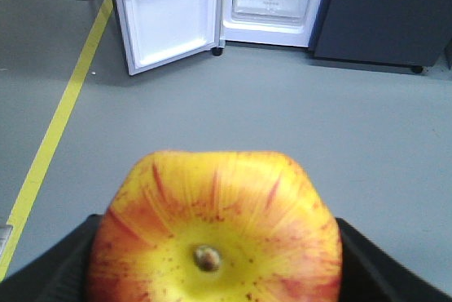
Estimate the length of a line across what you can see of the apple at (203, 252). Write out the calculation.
True span ~ 6.1 cm
Endpoints: (91, 252), (340, 252)
Apparent span = 340 - 91 = 249 px
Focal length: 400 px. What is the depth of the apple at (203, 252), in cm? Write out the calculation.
Depth = focal length * true span / apparent span = 400 * 6.1 / 249 = 9.8 cm
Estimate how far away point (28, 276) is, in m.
0.085
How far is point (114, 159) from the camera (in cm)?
132.3
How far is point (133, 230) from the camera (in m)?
0.097
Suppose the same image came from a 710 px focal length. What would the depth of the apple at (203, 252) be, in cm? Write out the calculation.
Depth = focal length * true span / apparent span = 710 * 6.1 / 249 = 17.4 cm
